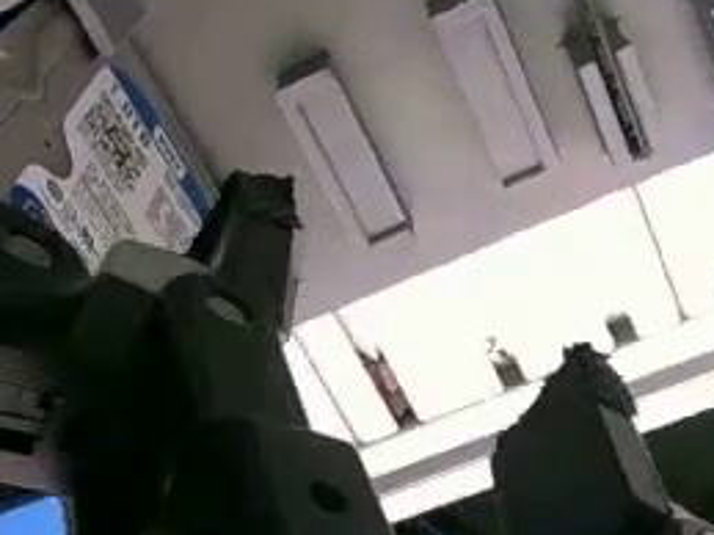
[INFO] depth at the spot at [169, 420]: 0.101m
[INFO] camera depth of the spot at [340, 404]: 0.381m
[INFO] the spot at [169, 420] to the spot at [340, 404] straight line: 0.282m
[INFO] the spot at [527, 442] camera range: 0.149m
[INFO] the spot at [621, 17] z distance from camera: 0.310m
